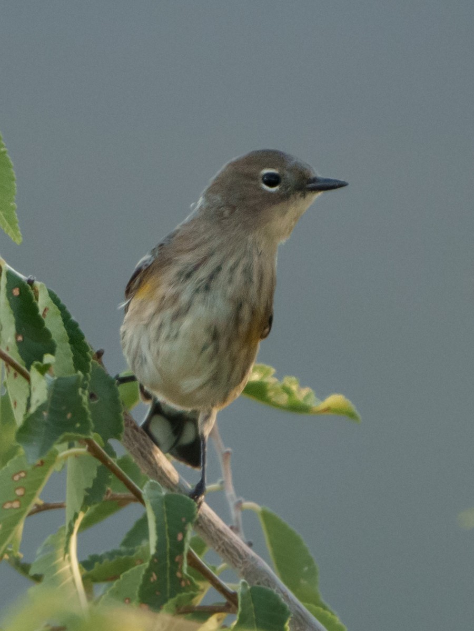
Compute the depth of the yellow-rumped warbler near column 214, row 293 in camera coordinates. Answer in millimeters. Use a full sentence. From the lens, the yellow-rumped warbler near column 214, row 293 is about 332 millimeters away.
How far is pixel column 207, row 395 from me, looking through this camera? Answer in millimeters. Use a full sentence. Pixel column 207, row 395 appears at a camera distance of 340 millimeters.
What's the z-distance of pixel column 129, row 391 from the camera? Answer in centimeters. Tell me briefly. Pixel column 129, row 391 sits 30.7 centimeters from the camera.
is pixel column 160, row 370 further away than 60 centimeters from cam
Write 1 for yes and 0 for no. 0
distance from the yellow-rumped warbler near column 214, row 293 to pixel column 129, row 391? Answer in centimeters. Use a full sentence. The yellow-rumped warbler near column 214, row 293 and pixel column 129, row 391 are 4.1 centimeters apart.
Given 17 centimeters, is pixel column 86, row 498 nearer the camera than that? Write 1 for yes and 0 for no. 0
